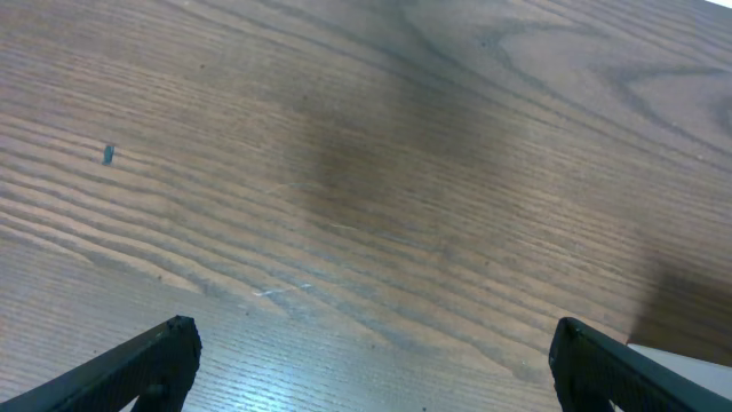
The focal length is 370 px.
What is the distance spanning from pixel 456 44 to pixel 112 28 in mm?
263

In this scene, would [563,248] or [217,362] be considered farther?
[563,248]

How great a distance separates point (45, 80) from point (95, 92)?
0.036 m

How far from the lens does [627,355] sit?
0.234 ft

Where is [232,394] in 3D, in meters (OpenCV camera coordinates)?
(-0.089, 0.121, 0.240)

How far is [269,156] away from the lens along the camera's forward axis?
269 mm

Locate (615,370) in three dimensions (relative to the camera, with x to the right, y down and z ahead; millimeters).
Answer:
(47, 31, 70)

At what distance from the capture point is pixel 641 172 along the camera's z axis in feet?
0.956

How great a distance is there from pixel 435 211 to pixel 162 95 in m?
0.216

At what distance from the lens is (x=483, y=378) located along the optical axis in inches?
10.02

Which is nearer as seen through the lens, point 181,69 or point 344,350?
point 344,350

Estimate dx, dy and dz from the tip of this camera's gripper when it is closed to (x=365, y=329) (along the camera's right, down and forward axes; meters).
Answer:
(-0.002, 0.049, 0.158)

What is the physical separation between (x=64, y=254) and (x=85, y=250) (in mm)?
13

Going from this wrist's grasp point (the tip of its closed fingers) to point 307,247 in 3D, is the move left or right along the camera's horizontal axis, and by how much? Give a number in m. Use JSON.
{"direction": "left", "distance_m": 0.043}

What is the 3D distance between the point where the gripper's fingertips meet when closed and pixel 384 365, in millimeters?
172

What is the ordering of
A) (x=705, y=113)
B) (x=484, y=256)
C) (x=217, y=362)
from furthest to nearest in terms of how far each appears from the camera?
(x=705, y=113)
(x=484, y=256)
(x=217, y=362)

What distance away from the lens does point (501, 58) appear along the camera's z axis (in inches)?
11.72

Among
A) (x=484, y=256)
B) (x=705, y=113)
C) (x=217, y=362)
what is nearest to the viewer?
(x=217, y=362)

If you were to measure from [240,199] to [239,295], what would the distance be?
6.6 cm

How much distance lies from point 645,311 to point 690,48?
0.747 feet

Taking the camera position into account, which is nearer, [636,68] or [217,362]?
[217,362]

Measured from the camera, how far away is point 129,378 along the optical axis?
0.070m

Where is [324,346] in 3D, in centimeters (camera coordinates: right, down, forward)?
(-3.1, 9.3, 24.9)

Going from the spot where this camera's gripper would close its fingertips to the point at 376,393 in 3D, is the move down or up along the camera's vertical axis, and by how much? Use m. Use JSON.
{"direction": "down", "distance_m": 0.090}

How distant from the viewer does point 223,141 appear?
0.268 metres

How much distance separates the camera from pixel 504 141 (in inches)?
11.26

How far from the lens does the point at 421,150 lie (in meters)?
0.279
